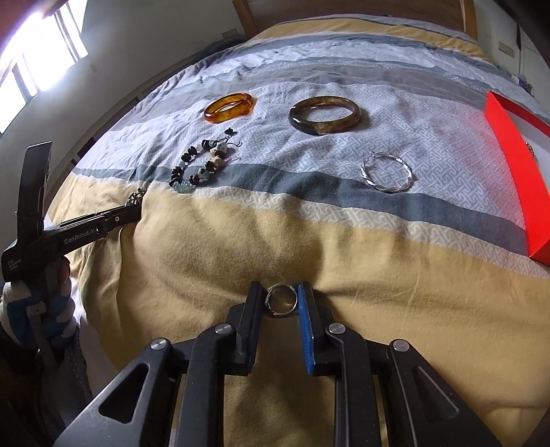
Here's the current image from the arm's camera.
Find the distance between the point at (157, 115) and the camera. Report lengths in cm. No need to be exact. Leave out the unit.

41

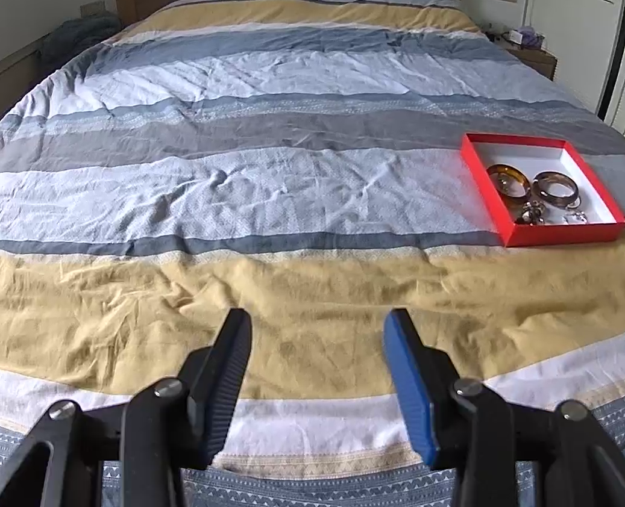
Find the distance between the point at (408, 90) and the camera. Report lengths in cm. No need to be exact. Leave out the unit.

73

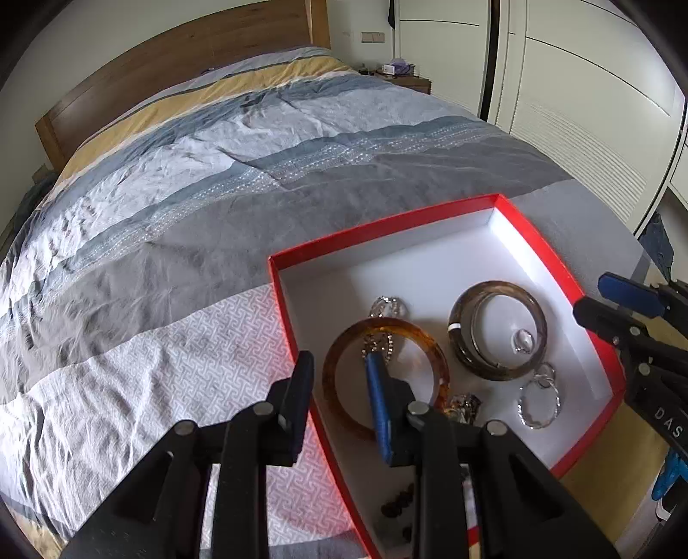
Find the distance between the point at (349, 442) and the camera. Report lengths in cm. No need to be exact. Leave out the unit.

13

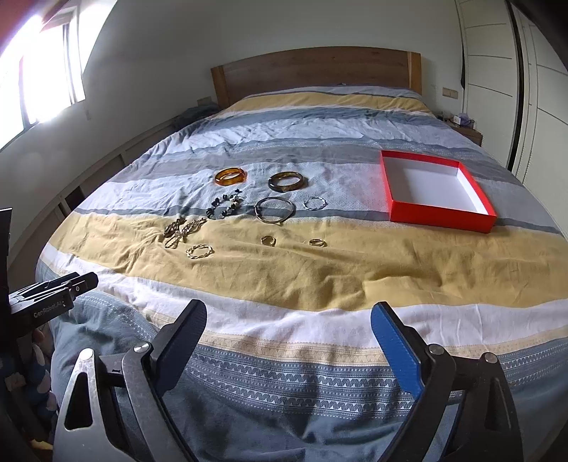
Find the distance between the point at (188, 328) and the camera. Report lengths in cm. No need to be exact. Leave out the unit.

8

